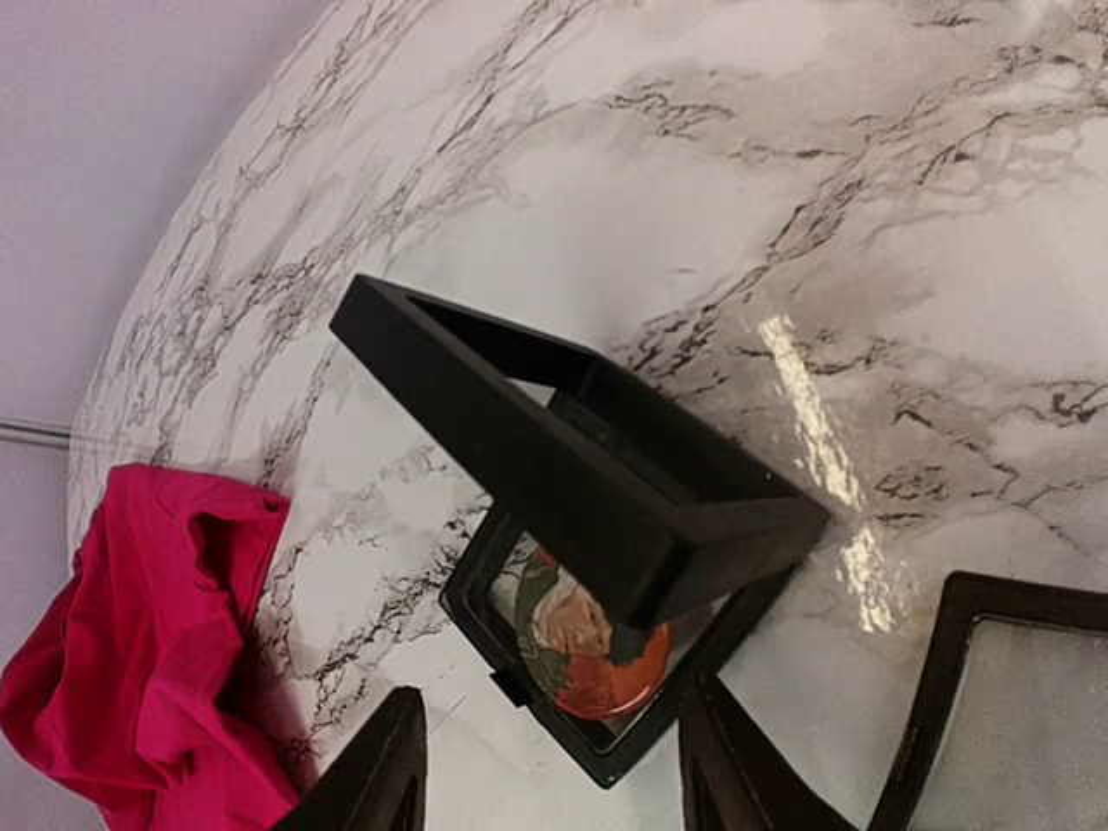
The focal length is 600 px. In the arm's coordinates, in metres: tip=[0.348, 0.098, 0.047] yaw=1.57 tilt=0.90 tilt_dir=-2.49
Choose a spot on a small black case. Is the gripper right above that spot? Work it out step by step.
Small black case: pixel (520, 407)
Where the gripper would land: (625, 682)
Gap right in the image ≈ 0.022 m, after correcting for the viewing angle (in raw pixels, the point is left of the landing spot)
Gap up in the image ≈ 0.044 m
Image right, in the arm's axes = (cos(yaw), sin(yaw)) = (cos(1.57), sin(1.57)) = (0.001, 1.000)
Image up, in the arm's axes = (-sin(yaw), cos(yaw)) = (-1.000, 0.001)
Move = gap right * image right + gap up * image up = 0.022 * (0.001, 1.000) + 0.044 * (-1.000, 0.001) = (-0.044, 0.022) m
Target = tip + move = (0.348, 0.098) + (-0.044, 0.022) = (0.304, 0.120) m
Distance to move = sqrt((-0.044)^2 + 0.022^2) = 0.049 m
Lined up (within 0.02 m)? 0.049 >= 0.02, so no
